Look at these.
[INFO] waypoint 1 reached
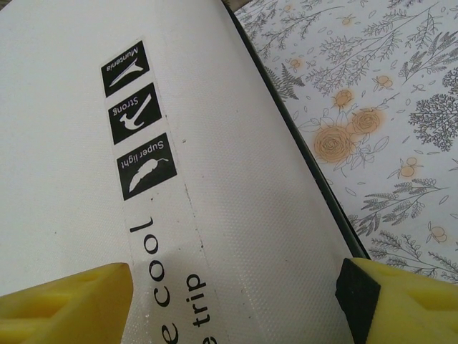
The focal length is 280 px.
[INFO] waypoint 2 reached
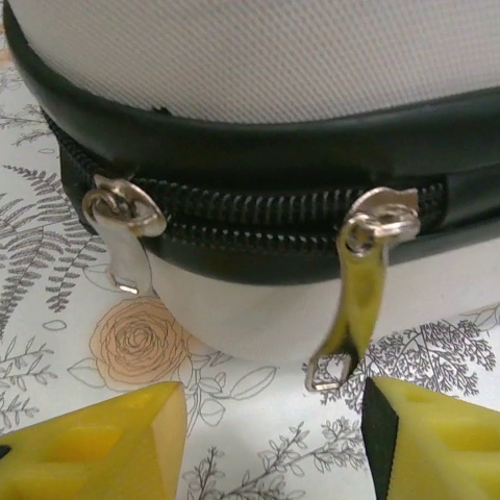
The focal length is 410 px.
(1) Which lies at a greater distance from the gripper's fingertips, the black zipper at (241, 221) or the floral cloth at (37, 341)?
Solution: the floral cloth
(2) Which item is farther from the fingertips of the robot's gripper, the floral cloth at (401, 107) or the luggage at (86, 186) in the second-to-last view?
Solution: the floral cloth
